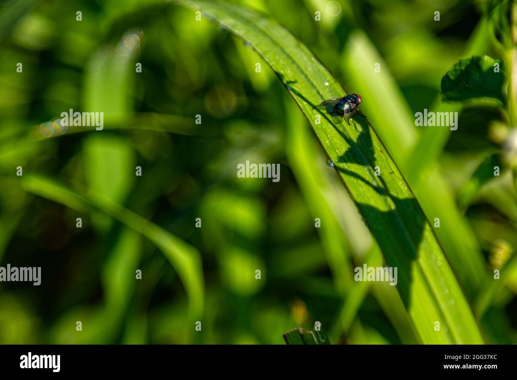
Prompt: Depth check: which is nearer the camera, the fly at (343, 106) or the green leaf at (136, 223)?
Response: fly

Prompt: how far is it the fly at (343, 106) to the green leaf at (136, 223)
In inches, please. Just the number.
Response: 2.9

